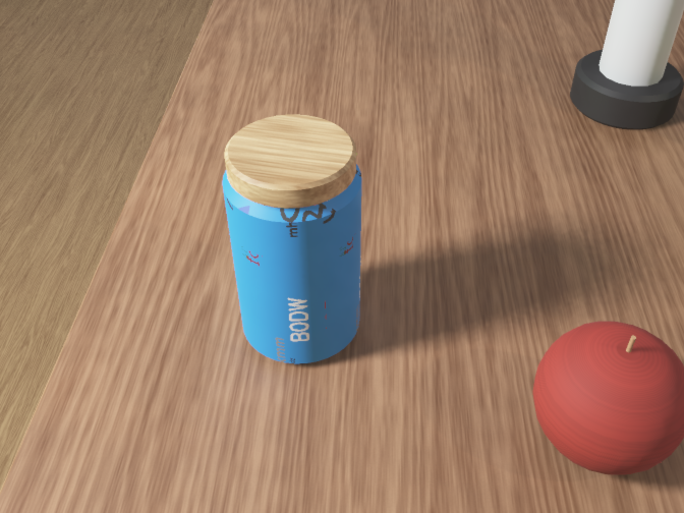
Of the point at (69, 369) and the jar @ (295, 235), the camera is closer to the jar @ (295, 235).
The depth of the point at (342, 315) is 439 mm.
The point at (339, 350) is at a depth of 458 mm.
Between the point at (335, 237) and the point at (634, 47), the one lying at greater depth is the point at (634, 47).
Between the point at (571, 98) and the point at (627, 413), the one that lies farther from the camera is the point at (571, 98).
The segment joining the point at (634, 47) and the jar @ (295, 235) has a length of 403 mm.
